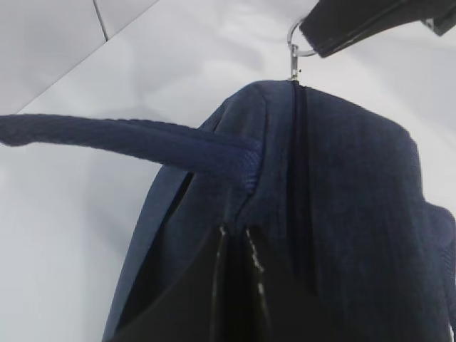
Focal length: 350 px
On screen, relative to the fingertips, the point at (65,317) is lower.
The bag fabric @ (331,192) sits 4 centimeters from the gripper's fingertips.
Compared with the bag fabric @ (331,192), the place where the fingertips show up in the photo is lower.
